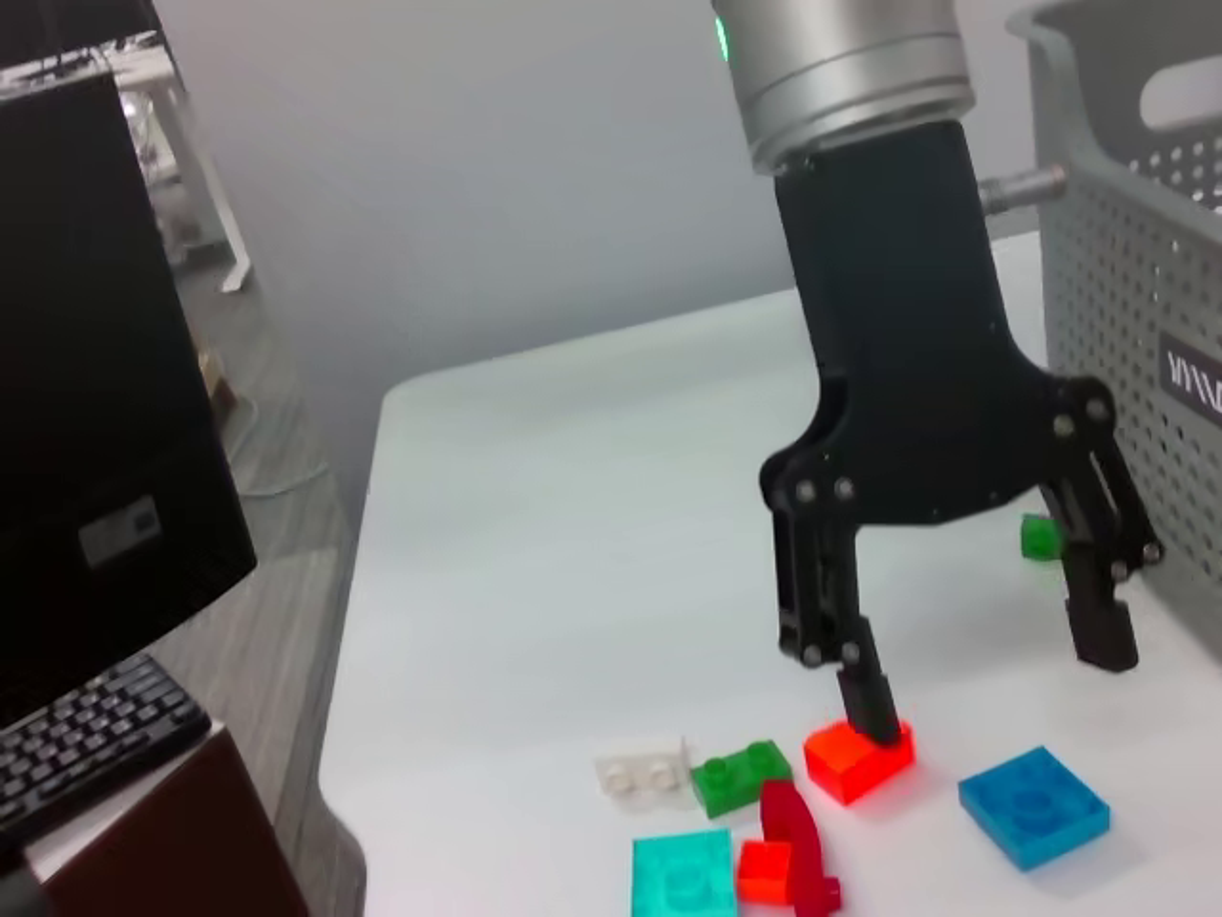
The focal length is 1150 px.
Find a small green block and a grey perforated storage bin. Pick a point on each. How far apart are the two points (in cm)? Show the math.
Small green block: at (728, 782), depth ≈ 38.2 cm
Grey perforated storage bin: at (1131, 243), depth ≈ 38.1 cm
Offset in the image plane ≈ 22.0 cm
Depth offset = 38.2 - 38.1 = 0.1 cm
Distance = √(offset in the image plane² + depth offset²) = √(22.0² + 0.1²) = 22.0 cm
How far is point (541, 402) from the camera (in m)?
0.697
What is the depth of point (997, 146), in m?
0.756
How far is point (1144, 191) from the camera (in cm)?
36.2
